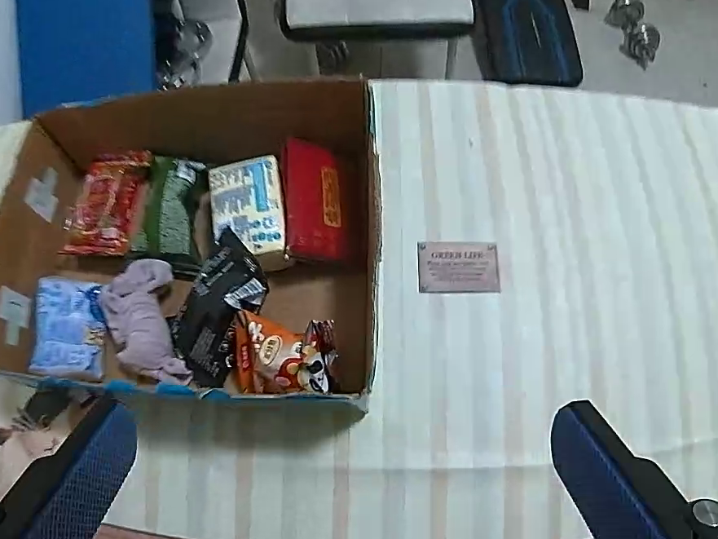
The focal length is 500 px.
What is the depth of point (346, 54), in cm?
136.9
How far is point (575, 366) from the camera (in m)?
0.384
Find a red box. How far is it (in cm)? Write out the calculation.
Position in the image: (315, 194)
Endpoints: (283, 201), (351, 197)
Size in pixels = √((351 − 283)² + (201 − 197)²) = 68 px
Physical size ≈ 5.8 cm
Distance = focal length × physical size ÷ size in pixels = 500 × 5.8 ÷ 68 = 42.6 cm
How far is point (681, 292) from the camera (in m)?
0.400
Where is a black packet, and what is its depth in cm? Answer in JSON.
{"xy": [230, 282], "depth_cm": 37.6}
